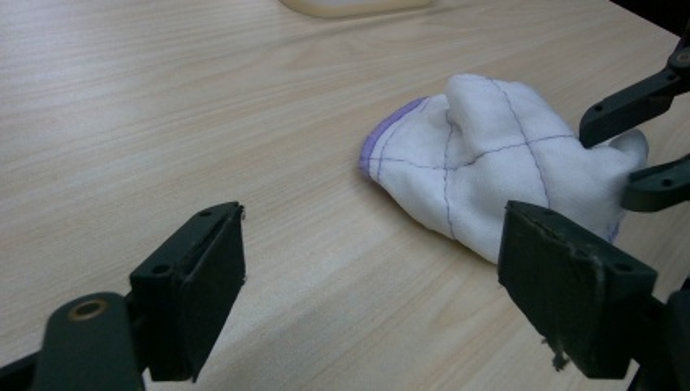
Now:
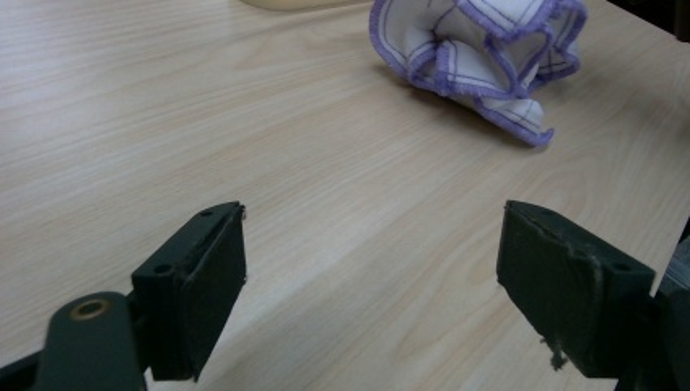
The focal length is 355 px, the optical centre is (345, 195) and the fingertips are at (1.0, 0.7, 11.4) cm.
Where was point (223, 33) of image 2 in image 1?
[273, 37]
